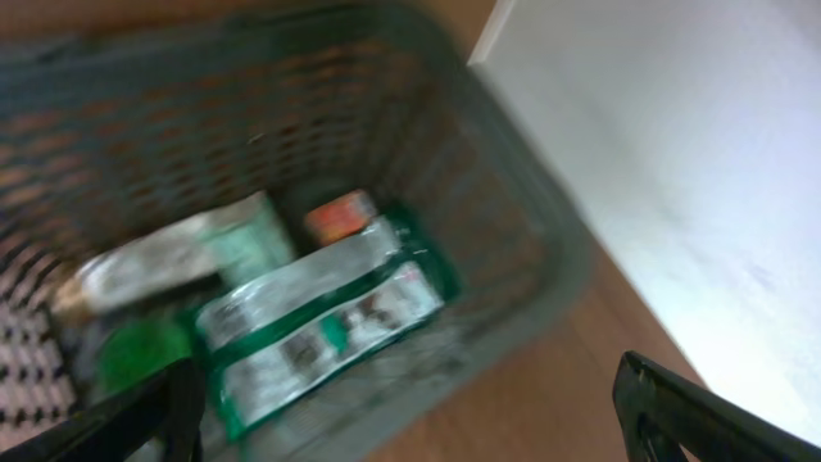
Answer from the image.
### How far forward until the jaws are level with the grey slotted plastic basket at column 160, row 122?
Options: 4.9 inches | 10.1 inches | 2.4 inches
10.1 inches

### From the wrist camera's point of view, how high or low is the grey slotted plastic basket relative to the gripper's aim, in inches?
0.3 inches up

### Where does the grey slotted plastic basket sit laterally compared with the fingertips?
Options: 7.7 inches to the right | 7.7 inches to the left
7.7 inches to the left

